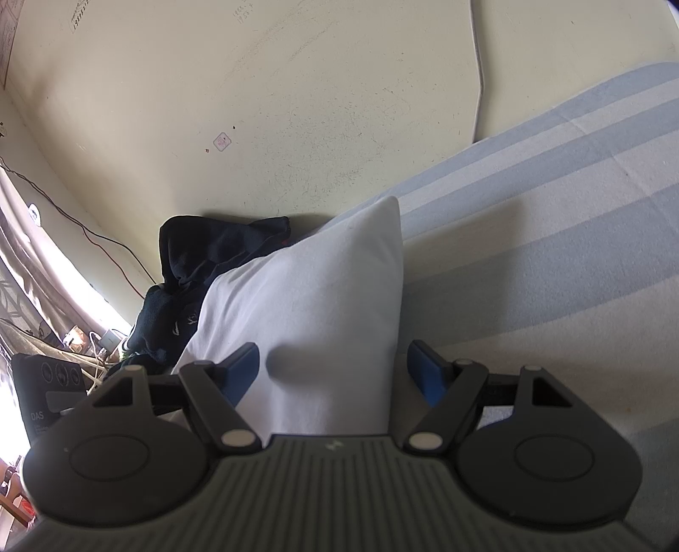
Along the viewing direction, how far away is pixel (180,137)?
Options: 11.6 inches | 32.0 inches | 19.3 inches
19.3 inches
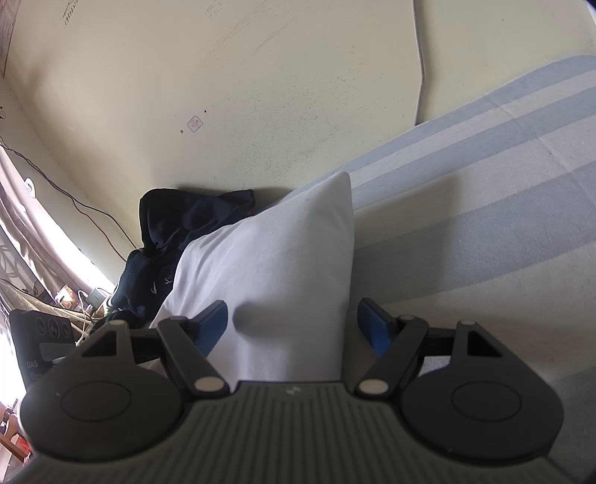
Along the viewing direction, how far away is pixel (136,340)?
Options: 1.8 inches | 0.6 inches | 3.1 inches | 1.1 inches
3.1 inches
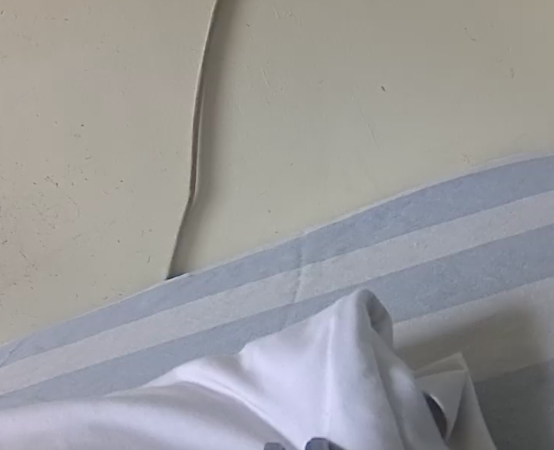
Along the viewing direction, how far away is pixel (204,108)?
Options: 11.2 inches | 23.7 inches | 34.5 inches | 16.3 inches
16.3 inches
